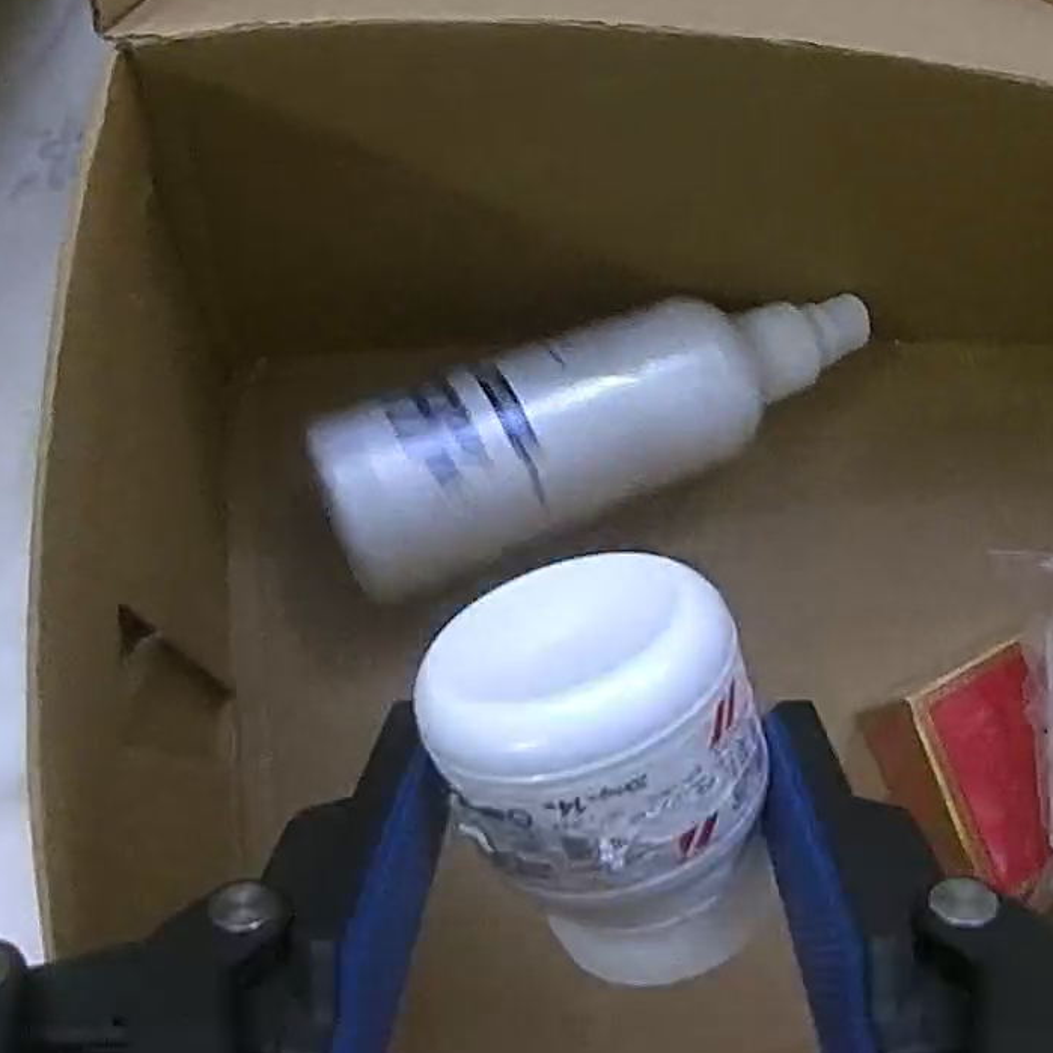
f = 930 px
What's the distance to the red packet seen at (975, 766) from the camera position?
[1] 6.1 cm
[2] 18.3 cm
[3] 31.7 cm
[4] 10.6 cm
[2]
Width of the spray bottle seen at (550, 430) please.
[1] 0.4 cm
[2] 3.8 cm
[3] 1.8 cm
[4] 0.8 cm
[2]
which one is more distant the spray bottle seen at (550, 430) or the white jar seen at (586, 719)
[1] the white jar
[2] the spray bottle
[2]
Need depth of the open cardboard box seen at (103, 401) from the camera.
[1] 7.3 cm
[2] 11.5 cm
[2]
